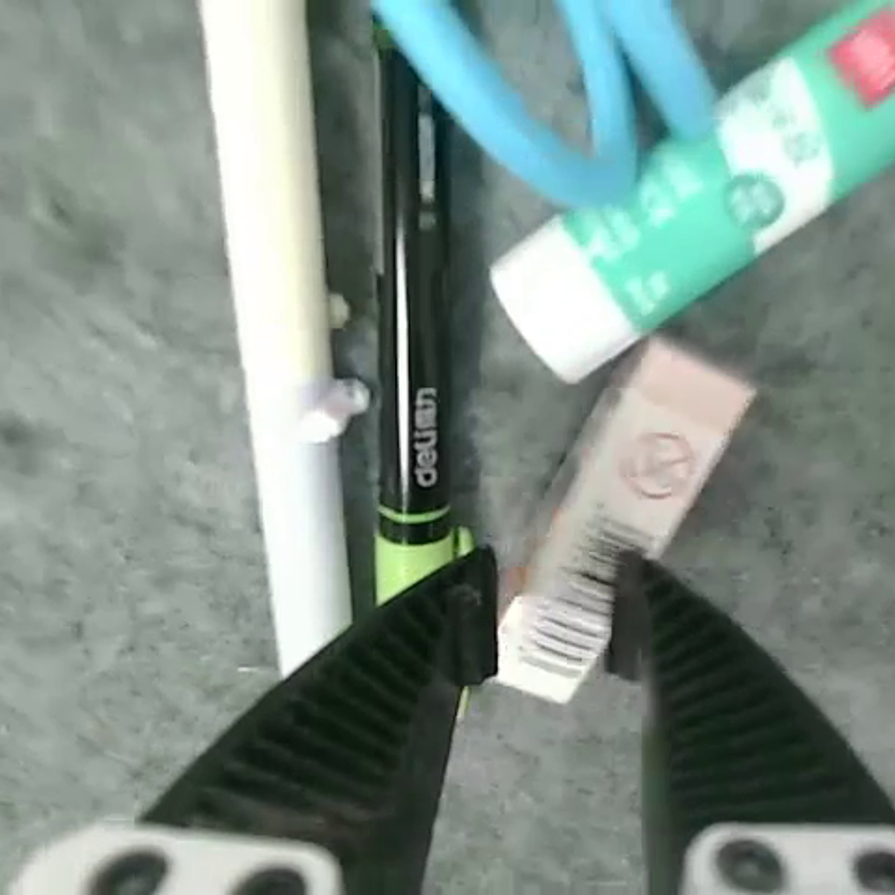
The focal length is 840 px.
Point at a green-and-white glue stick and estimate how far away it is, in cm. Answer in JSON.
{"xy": [776, 157], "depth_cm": 10.8}
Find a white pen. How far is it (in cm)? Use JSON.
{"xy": [276, 336], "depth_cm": 12.2}
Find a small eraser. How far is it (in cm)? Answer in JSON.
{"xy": [636, 476], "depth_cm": 12.1}
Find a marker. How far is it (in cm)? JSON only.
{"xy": [413, 373], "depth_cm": 12.5}
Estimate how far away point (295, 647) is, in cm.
14.0
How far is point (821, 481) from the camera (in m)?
0.14
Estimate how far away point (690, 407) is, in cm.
11.8
